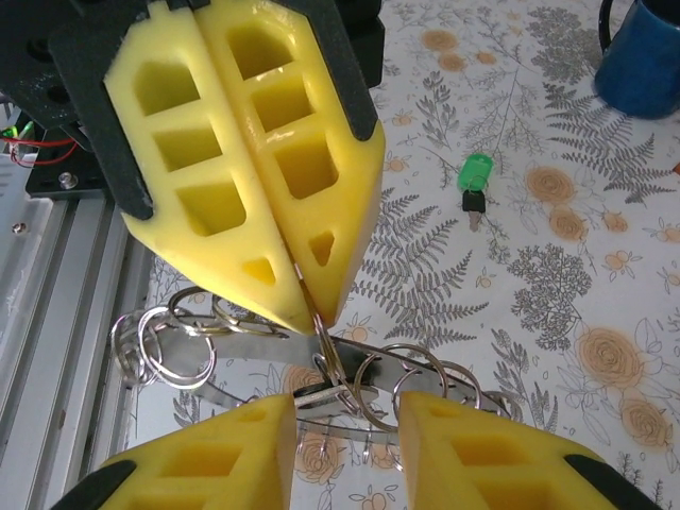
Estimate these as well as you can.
<question>Would the green key at column 473, row 177 survive a crop that discards everything to the left of the gripper?</question>
<answer>yes</answer>
<question>After mirroring the image left-to-right, is the green key at column 473, row 177 on the right or left side?</question>
<answer>left</answer>
<question>If a printer prints this photo starting from its top edge, which of the green key at column 473, row 177 or the blue mug gets printed first?</question>
<answer>the blue mug</answer>
<question>If the screen darkens row by row starting at the bottom, which of the green key at column 473, row 177 or the blue mug goes dark first?</question>
<answer>the green key</answer>
